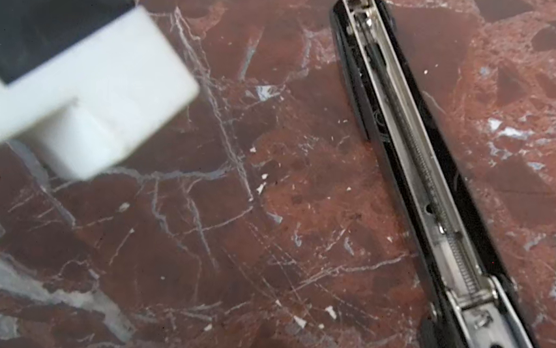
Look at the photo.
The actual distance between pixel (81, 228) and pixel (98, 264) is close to 2.0 cm.
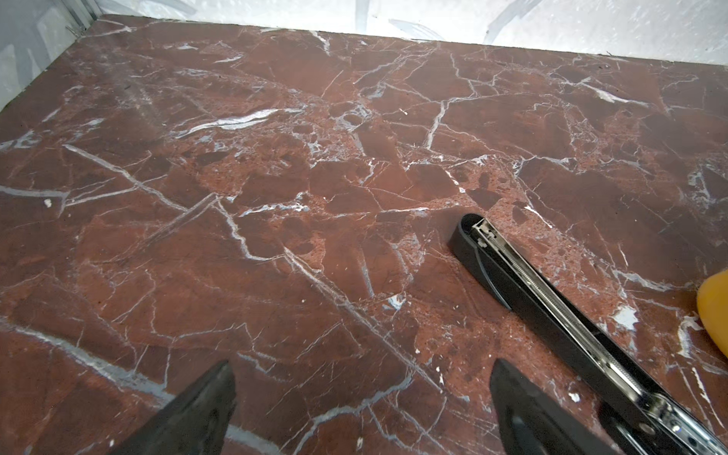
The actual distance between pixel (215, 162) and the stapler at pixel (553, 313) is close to 28.5 cm.
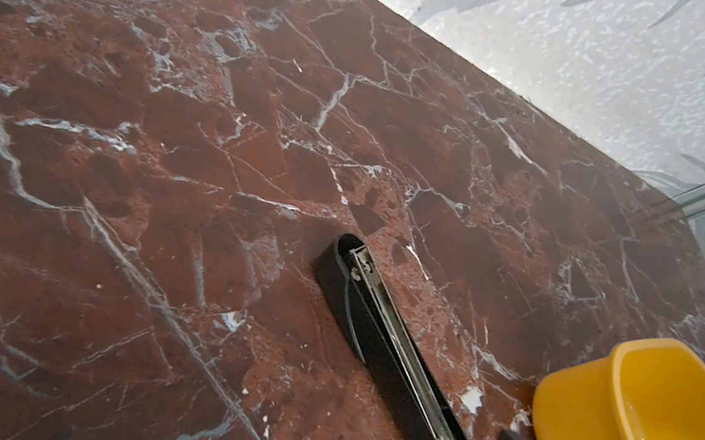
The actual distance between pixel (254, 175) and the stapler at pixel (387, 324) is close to 11.5 cm.
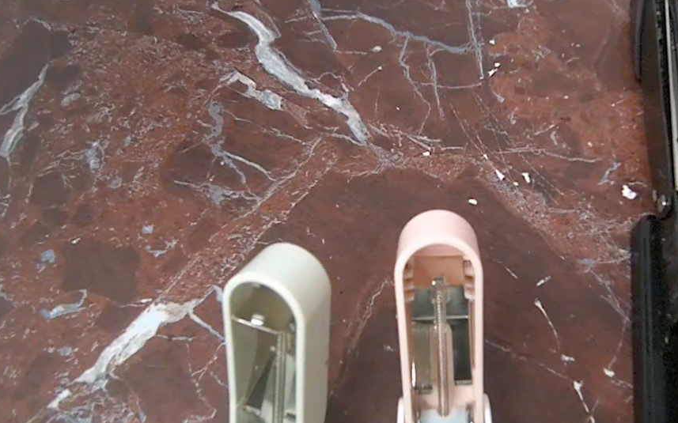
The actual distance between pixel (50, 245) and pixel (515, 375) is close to 18.8 cm.
